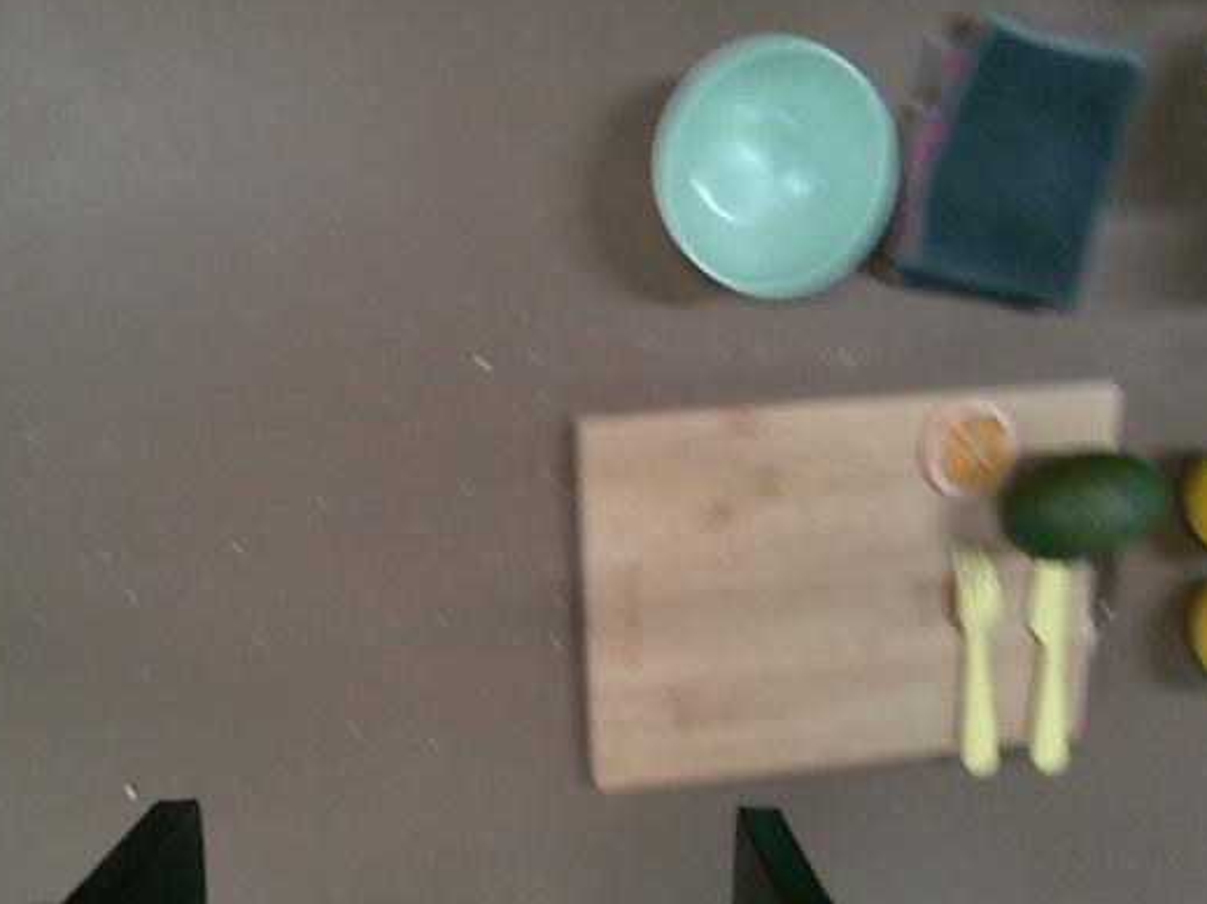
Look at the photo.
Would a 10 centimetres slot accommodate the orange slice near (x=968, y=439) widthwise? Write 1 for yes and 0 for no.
1
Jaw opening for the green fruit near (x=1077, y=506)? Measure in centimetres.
5.9 centimetres wide.
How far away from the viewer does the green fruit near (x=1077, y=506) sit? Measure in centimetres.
Close to 49.2 centimetres.
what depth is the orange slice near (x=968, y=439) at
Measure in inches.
20.9 inches, roughly.
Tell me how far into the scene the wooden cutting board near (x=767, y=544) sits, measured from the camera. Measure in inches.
Somewhere near 21.2 inches.
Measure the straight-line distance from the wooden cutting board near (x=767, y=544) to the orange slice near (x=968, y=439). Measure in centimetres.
Approximately 13.3 centimetres.
